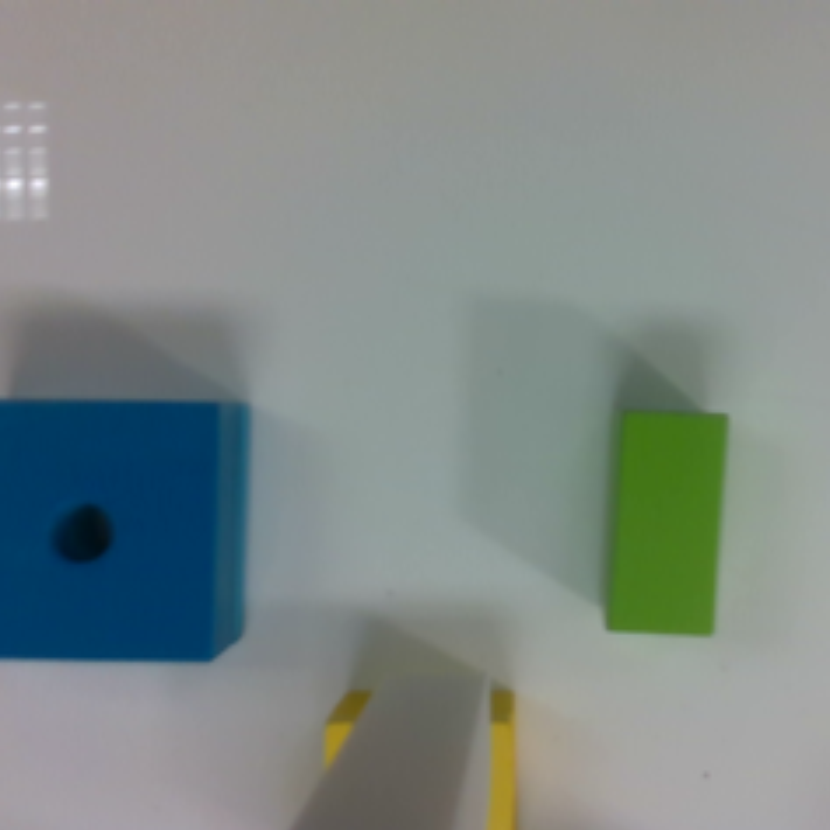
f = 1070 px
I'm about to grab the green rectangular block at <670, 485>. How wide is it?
Approx. 2.8 centimetres.

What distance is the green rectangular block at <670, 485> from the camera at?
Approx. 28.6 centimetres.

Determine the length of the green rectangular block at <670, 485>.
Approx. 5.8 centimetres.

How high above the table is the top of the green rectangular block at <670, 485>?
Approx. 2.8 centimetres.

